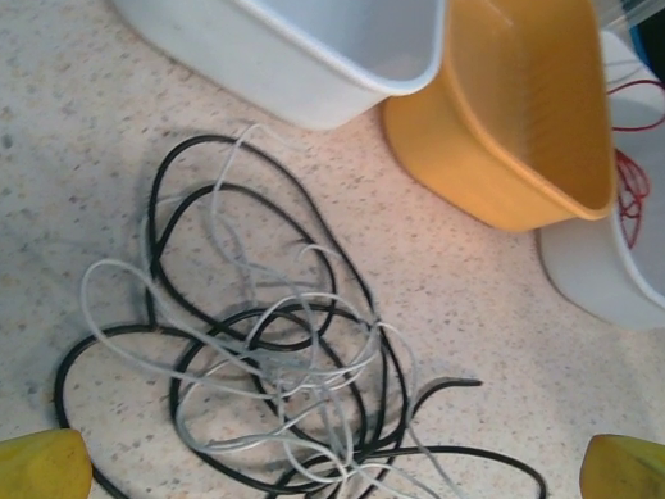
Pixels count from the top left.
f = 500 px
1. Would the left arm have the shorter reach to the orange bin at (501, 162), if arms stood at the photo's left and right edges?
no
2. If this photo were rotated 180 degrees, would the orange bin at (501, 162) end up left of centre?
yes
